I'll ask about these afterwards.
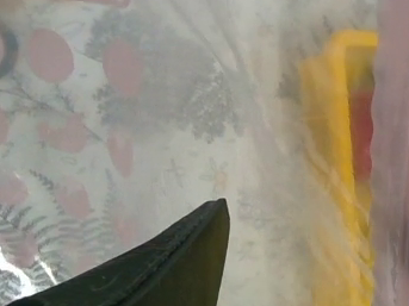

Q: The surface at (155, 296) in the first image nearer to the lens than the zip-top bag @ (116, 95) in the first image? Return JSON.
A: {"result": true}
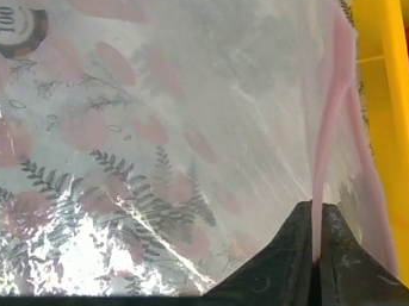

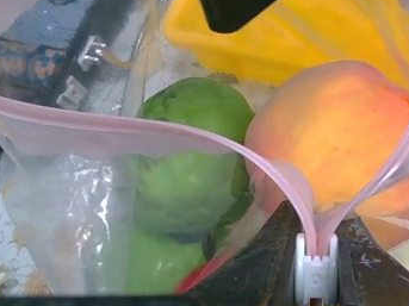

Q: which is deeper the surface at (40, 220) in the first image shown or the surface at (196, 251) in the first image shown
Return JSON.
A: {"result": "surface at (40, 220) in the first image shown"}
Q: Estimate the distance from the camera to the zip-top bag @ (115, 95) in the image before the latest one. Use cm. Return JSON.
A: {"result_cm": 32.4}
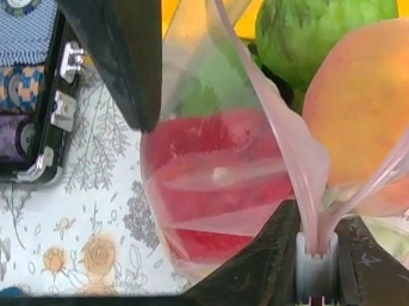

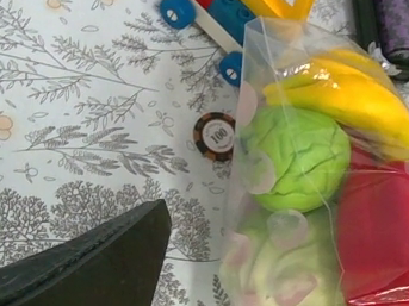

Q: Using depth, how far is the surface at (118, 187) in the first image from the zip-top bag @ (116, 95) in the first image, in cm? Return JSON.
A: {"result_cm": 5.9}
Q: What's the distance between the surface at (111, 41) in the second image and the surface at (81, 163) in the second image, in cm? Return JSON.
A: {"result_cm": 7.4}
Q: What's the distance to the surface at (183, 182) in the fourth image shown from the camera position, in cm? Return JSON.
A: {"result_cm": 19.1}
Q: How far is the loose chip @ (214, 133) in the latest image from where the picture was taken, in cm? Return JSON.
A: {"result_cm": 40.5}
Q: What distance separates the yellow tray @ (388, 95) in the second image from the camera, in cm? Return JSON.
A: {"result_cm": 33.7}
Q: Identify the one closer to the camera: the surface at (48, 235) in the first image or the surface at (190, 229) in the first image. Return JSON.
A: {"result": "surface at (190, 229) in the first image"}
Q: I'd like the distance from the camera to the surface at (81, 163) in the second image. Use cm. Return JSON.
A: {"result_cm": 32.0}
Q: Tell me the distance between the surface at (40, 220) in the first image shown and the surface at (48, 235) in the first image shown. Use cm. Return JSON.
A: {"result_cm": 1.0}
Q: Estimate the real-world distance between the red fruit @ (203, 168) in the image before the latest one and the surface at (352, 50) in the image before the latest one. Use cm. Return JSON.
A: {"result_cm": 7.0}
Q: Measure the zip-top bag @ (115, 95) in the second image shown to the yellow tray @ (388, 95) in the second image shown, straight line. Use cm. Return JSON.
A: {"result_cm": 17.7}
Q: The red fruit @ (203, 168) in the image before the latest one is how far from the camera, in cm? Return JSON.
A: {"result_cm": 18.6}
